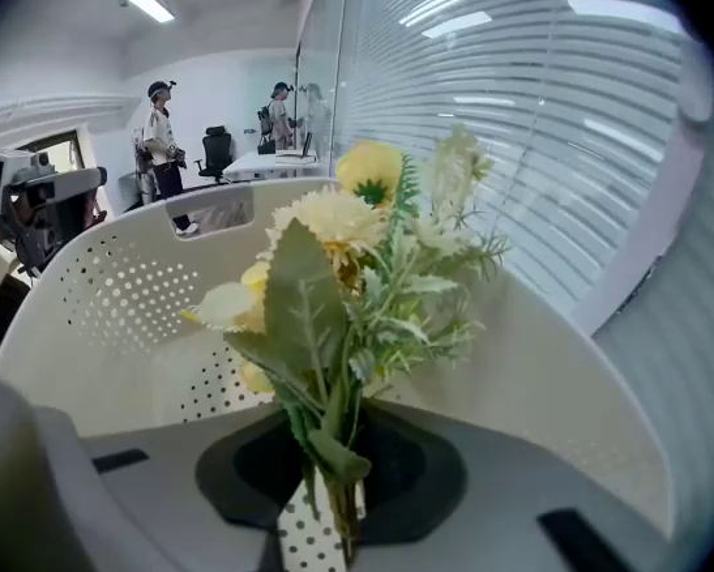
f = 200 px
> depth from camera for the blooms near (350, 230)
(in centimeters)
About 9.7 cm.
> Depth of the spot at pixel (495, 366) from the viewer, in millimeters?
About 103 mm.
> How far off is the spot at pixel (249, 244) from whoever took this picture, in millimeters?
About 167 mm.
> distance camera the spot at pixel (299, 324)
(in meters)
About 0.073 m.
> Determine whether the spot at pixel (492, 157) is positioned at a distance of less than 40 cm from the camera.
Yes.
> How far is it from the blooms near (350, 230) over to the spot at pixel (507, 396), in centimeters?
About 13.5 cm.
